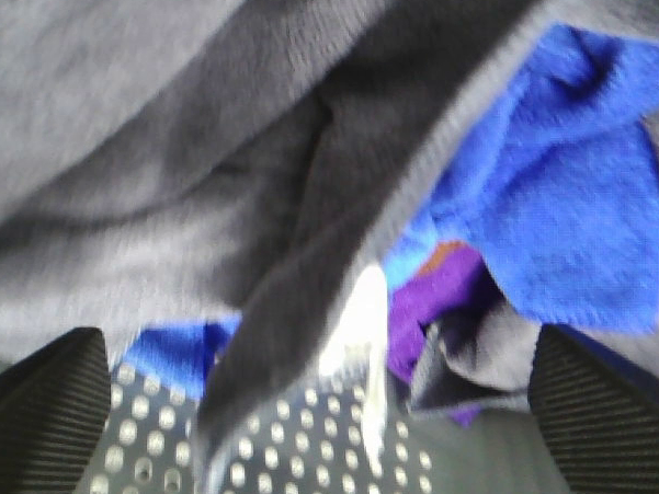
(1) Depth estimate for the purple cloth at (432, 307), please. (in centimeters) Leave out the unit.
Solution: 21.2
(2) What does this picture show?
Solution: It shows a blurry close-up of grey, blue, purple and white cloths heaped between two dark gripper fingers, with a dotted or perforated grey surface below.
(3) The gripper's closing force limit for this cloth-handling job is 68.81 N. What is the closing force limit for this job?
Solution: The closing force limit is 68.81 N.
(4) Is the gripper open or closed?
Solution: It is open.
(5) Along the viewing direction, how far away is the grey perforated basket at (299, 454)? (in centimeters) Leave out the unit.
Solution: 21.5
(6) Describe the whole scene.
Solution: A pile of crumpled cloths, mostly grey with some bright blue, purple and white pieces, lies on a grey surface with rows of light holes or dots. Two dark, ridged gripper fingers show at the lower left and right edges. The image is somewhat blurry.
